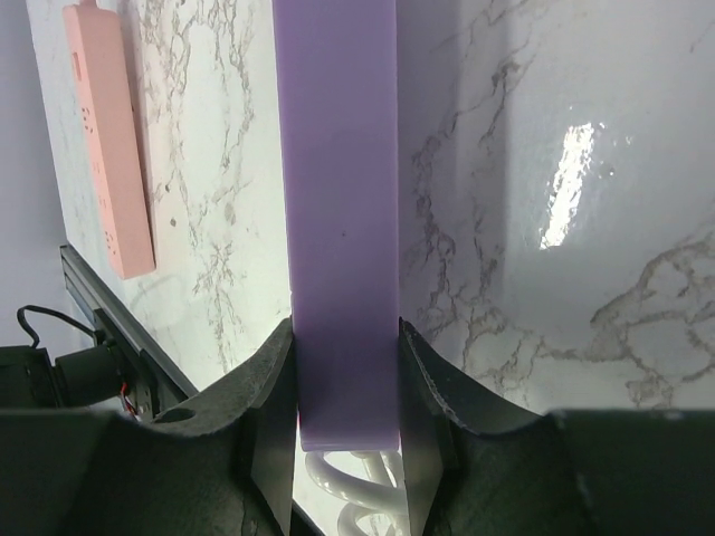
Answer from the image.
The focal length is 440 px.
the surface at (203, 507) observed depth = 2.3 in
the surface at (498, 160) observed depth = 5.2 in
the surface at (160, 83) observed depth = 11.7 in
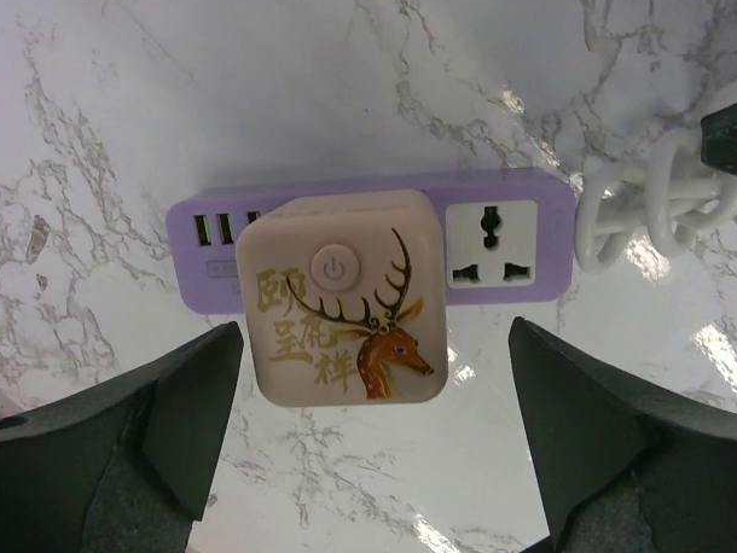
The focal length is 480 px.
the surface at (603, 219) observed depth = 7.8 in
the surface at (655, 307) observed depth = 8.4 in
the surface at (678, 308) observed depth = 8.3 in
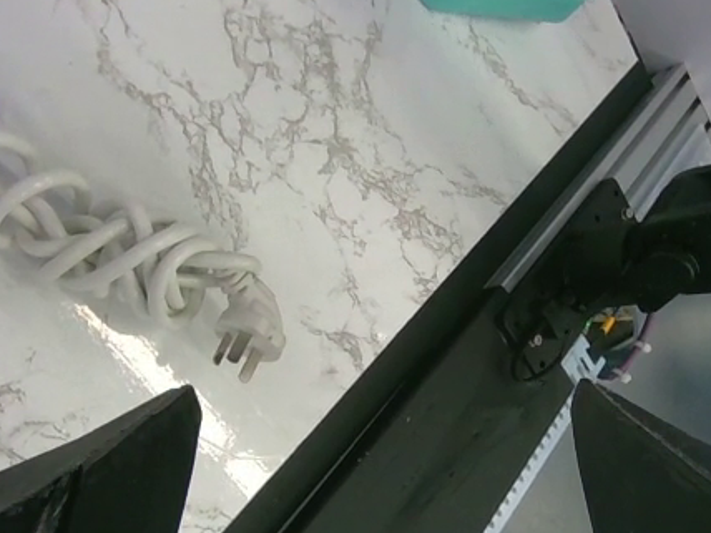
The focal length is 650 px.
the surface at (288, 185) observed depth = 15.6 in
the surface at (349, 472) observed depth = 15.4 in
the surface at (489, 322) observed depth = 18.6 in
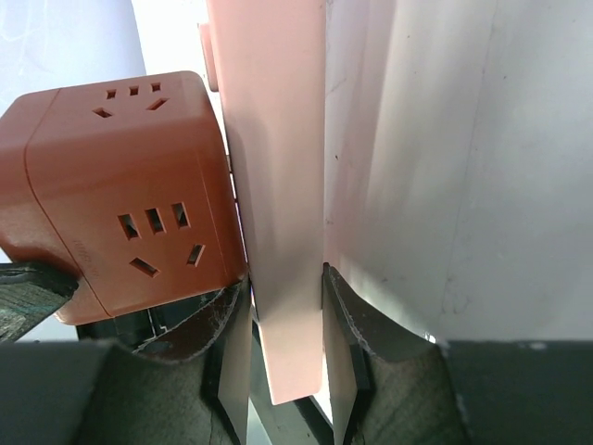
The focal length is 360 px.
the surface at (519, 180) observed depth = 3.1 in
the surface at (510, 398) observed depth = 1.2 in
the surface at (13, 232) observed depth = 3.3 in
